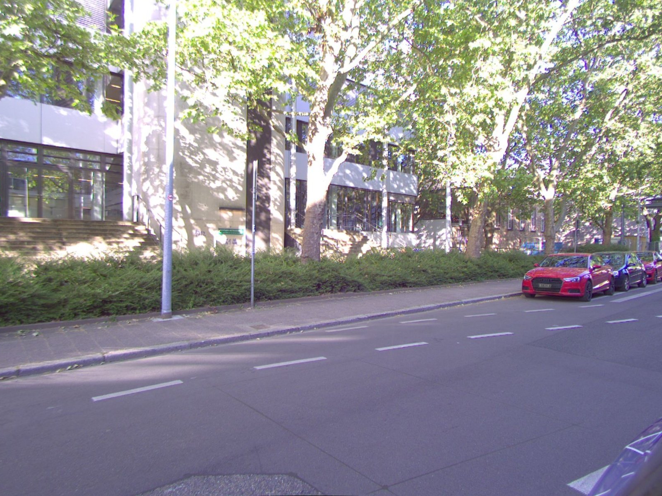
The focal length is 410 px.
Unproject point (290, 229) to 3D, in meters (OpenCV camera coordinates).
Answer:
(-2.11, -0.91, 20.92)

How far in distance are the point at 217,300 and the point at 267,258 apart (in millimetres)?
3116

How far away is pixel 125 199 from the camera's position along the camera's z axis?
620 inches

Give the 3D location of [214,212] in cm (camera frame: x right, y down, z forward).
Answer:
(-501, -146, 1731)

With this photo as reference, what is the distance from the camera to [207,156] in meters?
17.0

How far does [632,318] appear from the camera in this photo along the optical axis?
908 cm

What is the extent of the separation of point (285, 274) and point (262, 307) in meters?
1.48

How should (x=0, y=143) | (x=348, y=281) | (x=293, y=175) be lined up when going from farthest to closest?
1. (x=293, y=175)
2. (x=0, y=143)
3. (x=348, y=281)

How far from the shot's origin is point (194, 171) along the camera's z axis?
1664 cm

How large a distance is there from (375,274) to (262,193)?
8.31m

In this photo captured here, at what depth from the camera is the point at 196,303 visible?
28.3 ft

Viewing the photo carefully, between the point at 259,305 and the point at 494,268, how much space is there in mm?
11477

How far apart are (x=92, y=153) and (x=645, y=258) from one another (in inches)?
987

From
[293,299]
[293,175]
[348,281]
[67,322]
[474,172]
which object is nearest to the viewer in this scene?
[67,322]

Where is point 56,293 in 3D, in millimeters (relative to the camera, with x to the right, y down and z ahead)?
(-4987, 797, 7205)

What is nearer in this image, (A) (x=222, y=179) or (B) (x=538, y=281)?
(B) (x=538, y=281)

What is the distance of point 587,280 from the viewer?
12.3 metres

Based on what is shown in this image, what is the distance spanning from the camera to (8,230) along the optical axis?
12318 millimetres

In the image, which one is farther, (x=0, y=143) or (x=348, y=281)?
(x=0, y=143)

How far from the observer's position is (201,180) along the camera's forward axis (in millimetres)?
16880

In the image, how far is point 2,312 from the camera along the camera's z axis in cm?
639

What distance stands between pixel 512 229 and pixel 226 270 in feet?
165
